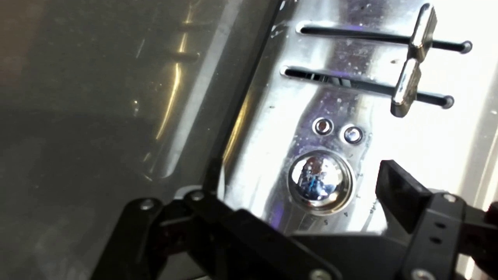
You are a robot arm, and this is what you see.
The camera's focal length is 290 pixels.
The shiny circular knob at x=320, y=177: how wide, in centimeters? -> 3.9 centimeters
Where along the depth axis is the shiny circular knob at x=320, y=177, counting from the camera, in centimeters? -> 17.6 centimeters
